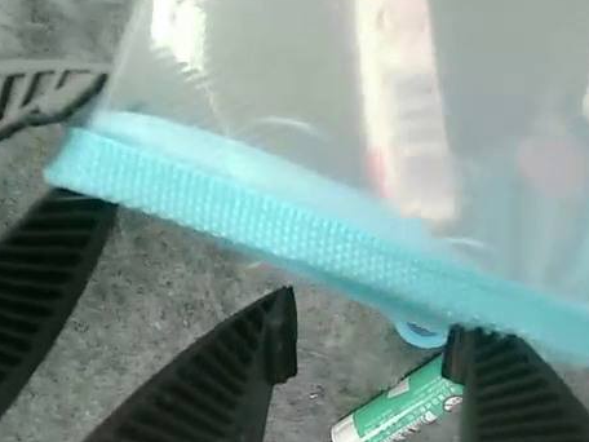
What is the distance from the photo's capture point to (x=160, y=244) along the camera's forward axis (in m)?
0.224

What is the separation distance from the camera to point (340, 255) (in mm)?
122

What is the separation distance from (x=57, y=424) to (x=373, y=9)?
8.35 inches

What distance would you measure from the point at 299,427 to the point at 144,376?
0.068m

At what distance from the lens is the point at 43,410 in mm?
257

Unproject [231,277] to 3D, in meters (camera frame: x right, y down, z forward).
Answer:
(-0.024, 0.022, 0.227)

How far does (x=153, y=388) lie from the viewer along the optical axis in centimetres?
9.9

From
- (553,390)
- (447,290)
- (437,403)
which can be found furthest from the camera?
(437,403)

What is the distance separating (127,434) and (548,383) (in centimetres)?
6.9

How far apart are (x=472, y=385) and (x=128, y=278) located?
0.162 meters

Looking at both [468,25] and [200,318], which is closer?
[468,25]

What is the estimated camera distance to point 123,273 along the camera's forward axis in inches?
9.06

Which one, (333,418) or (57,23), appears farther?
(333,418)

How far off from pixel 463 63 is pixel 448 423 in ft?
0.490

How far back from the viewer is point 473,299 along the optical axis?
11.7 cm

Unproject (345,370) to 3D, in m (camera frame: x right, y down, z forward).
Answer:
(0.021, 0.062, 0.239)

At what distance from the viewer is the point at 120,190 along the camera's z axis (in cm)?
12.6

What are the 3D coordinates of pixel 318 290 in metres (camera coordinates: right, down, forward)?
(0.009, 0.027, 0.228)

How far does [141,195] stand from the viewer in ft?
0.412

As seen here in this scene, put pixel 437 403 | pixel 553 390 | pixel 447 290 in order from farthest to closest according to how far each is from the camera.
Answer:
pixel 437 403, pixel 447 290, pixel 553 390

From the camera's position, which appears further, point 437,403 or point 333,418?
point 333,418

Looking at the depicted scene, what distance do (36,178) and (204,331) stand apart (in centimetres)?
8.3

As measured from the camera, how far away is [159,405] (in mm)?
95
